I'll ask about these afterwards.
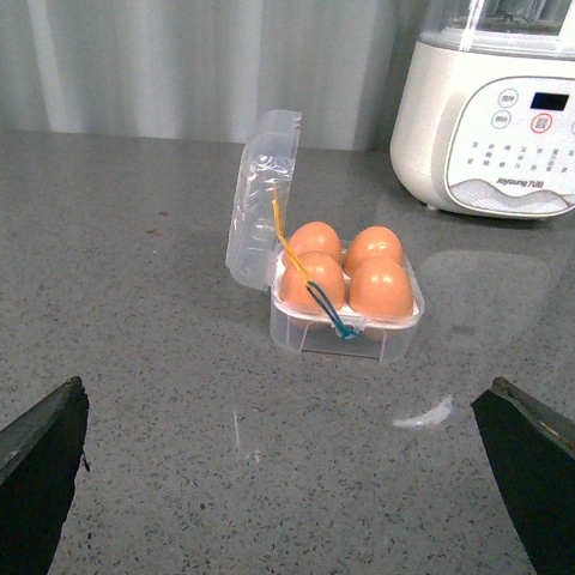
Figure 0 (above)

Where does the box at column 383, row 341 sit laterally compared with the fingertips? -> 86mm right.
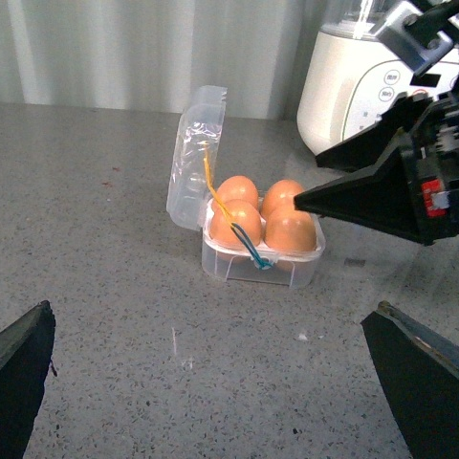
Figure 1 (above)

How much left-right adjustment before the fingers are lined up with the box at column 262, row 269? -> 61mm right.
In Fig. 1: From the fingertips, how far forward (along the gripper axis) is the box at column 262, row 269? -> Around 174mm.
